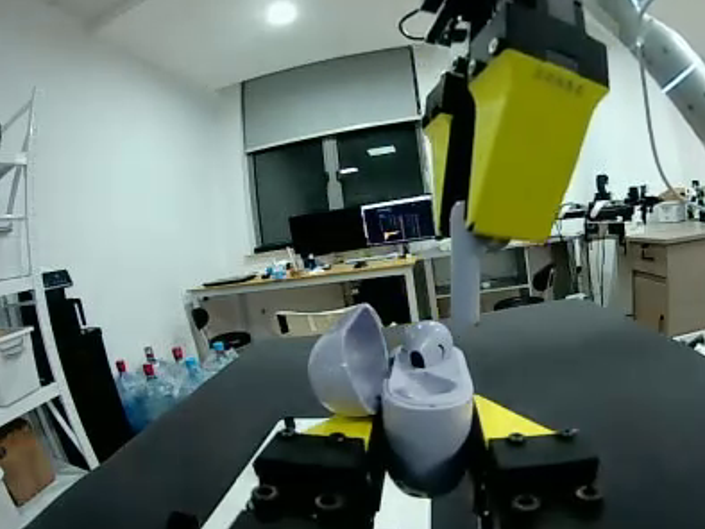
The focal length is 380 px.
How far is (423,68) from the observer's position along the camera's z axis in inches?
111.76

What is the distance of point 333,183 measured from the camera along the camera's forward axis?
10.482 ft

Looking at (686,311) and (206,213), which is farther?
(206,213)

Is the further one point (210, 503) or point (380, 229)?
point (380, 229)

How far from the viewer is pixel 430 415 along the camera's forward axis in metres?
0.082

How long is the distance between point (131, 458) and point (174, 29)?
2645 mm

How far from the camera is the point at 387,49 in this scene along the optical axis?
2.864 meters

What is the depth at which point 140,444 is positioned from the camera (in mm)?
351

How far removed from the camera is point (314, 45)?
2657mm

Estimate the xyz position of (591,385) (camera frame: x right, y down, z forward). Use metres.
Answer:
(0.239, 0.128, 0.315)

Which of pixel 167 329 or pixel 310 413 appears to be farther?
pixel 167 329

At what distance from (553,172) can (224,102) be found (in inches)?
147.99

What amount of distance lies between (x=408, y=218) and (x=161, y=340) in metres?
1.934

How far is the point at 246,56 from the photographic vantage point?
2.636 meters

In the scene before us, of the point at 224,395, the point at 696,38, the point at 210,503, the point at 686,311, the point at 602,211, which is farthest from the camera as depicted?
the point at 696,38

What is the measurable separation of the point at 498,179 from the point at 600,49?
0.041m

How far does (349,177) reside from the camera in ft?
10.412

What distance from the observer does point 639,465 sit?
179 millimetres

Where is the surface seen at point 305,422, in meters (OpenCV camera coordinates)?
(-0.054, 0.163, 0.367)

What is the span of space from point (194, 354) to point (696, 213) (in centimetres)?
366.8

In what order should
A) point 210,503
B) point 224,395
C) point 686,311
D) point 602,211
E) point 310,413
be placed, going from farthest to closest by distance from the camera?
1. point 602,211
2. point 686,311
3. point 224,395
4. point 310,413
5. point 210,503

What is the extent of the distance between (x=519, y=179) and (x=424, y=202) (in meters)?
2.581

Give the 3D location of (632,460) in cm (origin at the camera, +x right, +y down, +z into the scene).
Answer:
(19.2, 14.6, 18.8)
